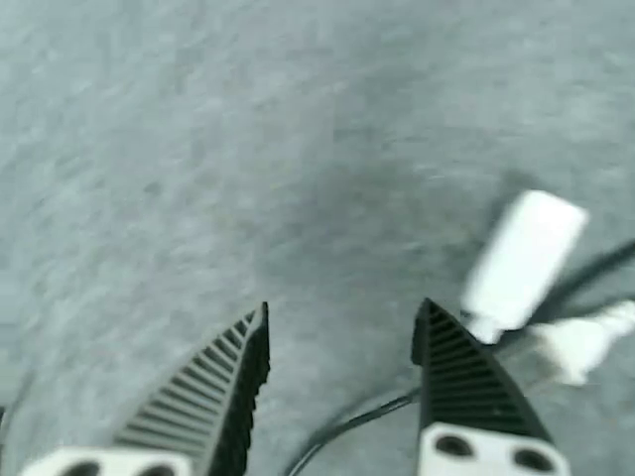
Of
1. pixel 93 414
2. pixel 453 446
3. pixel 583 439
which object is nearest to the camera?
pixel 453 446

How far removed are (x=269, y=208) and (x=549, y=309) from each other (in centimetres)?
11.6

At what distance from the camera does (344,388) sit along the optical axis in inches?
6.97

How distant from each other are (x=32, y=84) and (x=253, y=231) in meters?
0.129

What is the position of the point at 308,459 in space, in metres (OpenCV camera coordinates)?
(-0.003, 0.087, 0.178)

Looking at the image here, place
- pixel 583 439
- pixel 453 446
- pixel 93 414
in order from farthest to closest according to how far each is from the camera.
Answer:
pixel 93 414
pixel 583 439
pixel 453 446

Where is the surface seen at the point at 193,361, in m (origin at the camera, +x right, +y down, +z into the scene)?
(-0.027, 0.027, 0.099)

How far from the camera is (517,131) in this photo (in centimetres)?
17.0

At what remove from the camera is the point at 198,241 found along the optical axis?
0.634ft

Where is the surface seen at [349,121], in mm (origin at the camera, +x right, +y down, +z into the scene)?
(14, -48, 182)

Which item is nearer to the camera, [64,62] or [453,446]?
[453,446]

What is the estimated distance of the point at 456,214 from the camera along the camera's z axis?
0.566ft

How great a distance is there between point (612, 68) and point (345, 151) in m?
0.102

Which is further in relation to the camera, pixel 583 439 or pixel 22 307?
pixel 22 307

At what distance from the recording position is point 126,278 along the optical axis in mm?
199

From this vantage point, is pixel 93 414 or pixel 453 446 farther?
pixel 93 414

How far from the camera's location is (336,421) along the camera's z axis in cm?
17.7

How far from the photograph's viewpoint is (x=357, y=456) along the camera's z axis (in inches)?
6.92

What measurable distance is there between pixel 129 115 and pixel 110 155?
20 mm

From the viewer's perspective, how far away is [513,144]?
0.170 m

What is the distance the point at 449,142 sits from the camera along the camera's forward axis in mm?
174

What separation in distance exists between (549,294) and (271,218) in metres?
0.112

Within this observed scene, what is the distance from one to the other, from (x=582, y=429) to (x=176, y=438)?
0.502 feet
